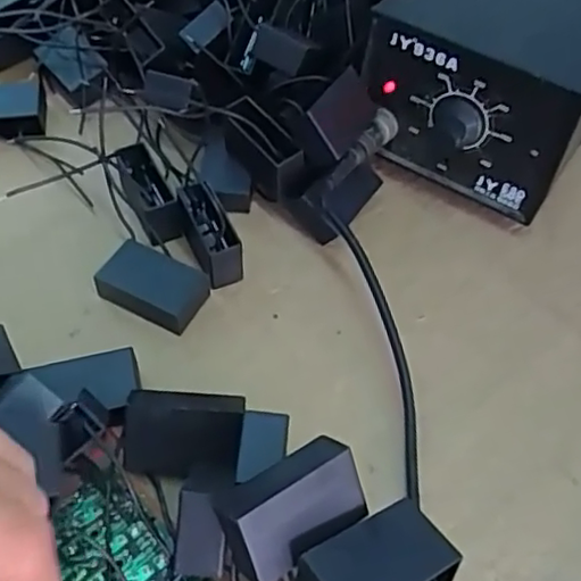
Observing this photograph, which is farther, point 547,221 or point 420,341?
point 547,221

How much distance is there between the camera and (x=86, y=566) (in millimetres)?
262

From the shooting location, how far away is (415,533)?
0.787 feet

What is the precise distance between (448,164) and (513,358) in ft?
0.366

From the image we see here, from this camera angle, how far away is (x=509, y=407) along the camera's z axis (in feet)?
1.061

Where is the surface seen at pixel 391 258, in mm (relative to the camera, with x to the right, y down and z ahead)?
(53, -17, 369)

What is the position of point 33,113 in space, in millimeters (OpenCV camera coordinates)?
(-147, -102, 402)

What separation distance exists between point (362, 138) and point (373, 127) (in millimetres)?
11

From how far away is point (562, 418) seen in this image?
12.55 inches

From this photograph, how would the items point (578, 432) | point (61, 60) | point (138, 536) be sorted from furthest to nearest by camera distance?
point (61, 60)
point (578, 432)
point (138, 536)

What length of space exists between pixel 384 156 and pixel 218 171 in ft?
0.308

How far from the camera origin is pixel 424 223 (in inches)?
15.41

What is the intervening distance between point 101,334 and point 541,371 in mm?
213

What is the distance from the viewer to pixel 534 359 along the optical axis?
13.36 inches

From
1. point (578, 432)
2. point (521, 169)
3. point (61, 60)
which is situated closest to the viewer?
point (578, 432)

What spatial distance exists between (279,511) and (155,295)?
0.451 feet

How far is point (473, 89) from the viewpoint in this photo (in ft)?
1.126

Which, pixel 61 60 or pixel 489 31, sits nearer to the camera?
pixel 489 31

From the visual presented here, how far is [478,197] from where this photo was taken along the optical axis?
0.380 metres

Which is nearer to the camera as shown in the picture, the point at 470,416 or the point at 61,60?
the point at 470,416

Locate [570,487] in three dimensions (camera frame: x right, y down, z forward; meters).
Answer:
(0.121, 0.085, 0.301)

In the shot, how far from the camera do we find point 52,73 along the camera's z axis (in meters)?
0.428

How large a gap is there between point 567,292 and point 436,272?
0.069 metres
